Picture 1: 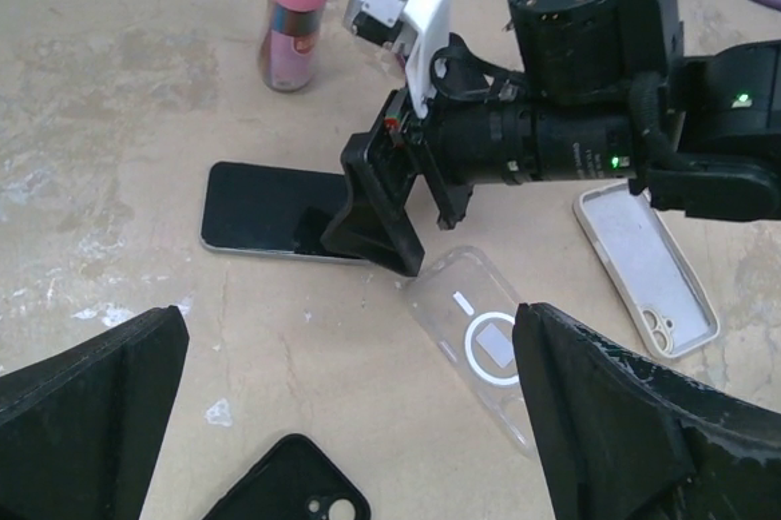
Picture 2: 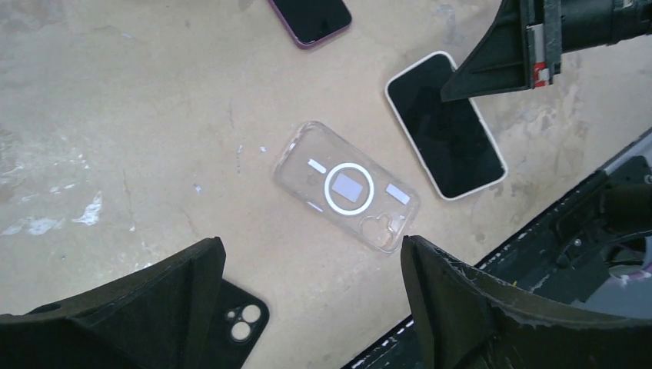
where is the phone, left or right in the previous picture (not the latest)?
left
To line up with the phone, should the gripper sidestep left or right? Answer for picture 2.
right
